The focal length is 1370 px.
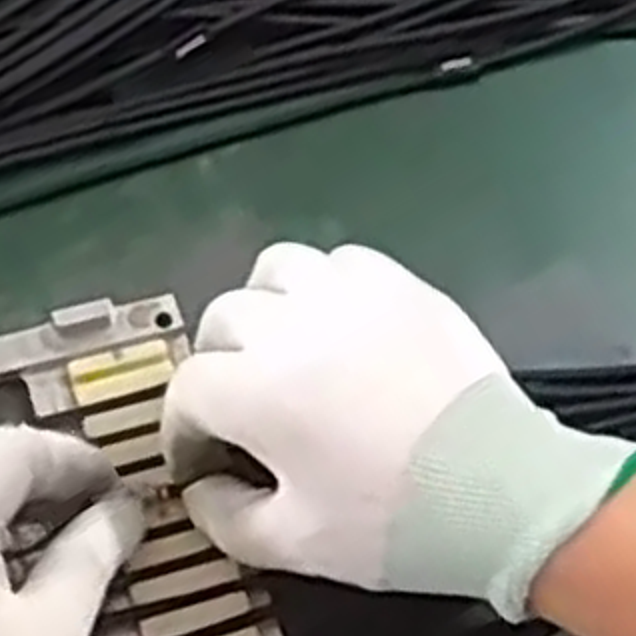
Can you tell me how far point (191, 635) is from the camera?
16.18 inches

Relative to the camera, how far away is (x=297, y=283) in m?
0.410

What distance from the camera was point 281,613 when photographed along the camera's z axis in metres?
0.421

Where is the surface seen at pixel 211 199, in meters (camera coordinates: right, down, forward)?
(-0.039, -0.043, 0.502)

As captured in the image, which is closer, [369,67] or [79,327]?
[79,327]

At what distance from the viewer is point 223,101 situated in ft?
1.661

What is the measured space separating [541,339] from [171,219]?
139 millimetres

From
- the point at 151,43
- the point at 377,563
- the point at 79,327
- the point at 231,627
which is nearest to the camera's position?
the point at 377,563

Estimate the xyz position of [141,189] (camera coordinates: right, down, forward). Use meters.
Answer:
(-0.064, -0.046, 0.499)

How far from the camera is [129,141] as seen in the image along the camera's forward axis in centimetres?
49.9

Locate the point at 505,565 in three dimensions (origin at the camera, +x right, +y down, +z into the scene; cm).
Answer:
(4.9, 6.4, 35.2)

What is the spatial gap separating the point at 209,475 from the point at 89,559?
0.046 m

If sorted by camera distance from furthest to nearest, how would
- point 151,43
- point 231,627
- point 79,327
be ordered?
point 151,43, point 79,327, point 231,627

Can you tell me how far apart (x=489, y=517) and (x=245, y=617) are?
10.2 cm

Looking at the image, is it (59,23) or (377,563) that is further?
(59,23)

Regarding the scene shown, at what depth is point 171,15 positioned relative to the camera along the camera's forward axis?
0.506m

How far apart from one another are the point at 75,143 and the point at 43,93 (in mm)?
21

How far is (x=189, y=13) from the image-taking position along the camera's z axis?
0.509 metres

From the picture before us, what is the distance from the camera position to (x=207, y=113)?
0.505 m

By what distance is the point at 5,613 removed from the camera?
0.362 m

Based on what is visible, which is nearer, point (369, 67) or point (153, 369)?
point (153, 369)

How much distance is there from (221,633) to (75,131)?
191 millimetres

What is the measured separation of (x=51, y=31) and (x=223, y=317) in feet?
0.490
